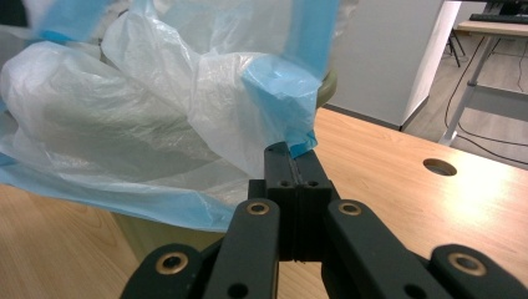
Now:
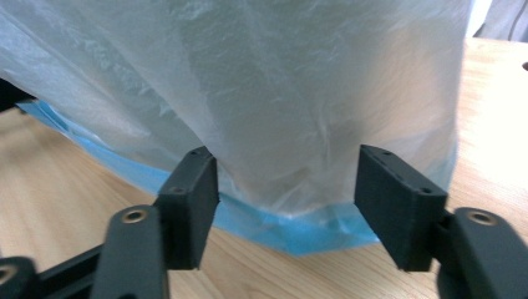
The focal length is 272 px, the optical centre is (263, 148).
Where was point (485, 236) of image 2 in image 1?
on the gripper
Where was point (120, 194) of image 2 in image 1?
[103, 253]
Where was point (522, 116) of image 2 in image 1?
[412, 206]
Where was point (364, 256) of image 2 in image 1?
out of view
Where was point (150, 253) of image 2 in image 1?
on the gripper
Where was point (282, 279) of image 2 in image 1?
out of view
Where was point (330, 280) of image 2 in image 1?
out of view
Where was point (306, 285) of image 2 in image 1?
out of view
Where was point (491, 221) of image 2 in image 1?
on the gripper
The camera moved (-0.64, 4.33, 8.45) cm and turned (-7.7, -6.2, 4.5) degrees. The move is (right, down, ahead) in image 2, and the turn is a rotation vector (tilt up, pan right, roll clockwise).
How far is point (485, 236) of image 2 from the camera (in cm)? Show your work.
Match in image 1: it moves with the camera, so can't triangulate
Depth ≈ 6.3 cm
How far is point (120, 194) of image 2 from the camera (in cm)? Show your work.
Match in image 1: (103, 253)
Lens distortion: small
Without the rotation = (103, 253) rotated by (7.7, 6.2, -4.5) degrees = (152, 218)
Disparity in x = 152 - 120 = 32 px
Pixels from centre = 152 - 263 = -111 px
Depth = (focal length · move right - pixels from centre · move ahead) / disparity = (272 · (-0.64) - (-111) · 8.45) / 32 = (-174.08 - (-937.95)) / 32 = 763.87 / 32 = 23.9 cm
